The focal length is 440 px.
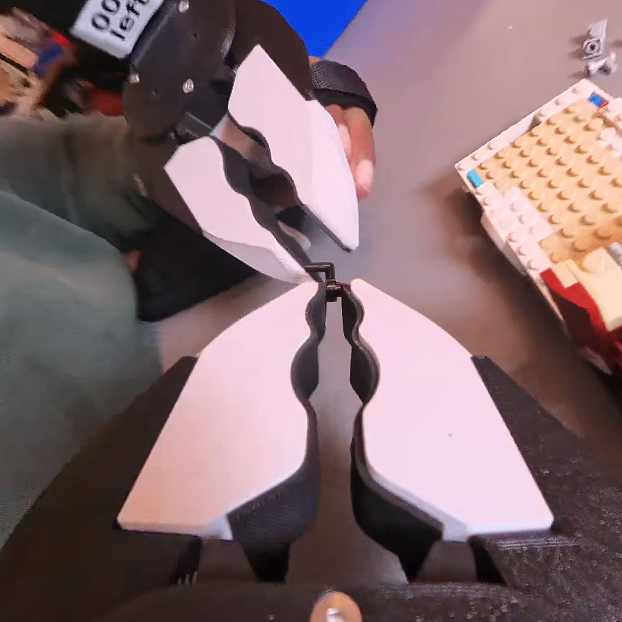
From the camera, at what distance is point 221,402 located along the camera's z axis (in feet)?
0.28

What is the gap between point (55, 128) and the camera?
1.218ft

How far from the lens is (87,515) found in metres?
0.07

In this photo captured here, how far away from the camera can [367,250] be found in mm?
248

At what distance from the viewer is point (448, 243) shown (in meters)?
0.21

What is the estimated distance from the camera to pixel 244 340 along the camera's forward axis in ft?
0.33

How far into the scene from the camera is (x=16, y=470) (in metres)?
0.22

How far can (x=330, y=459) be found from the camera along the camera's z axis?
19.7 centimetres

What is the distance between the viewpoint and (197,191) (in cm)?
18.9
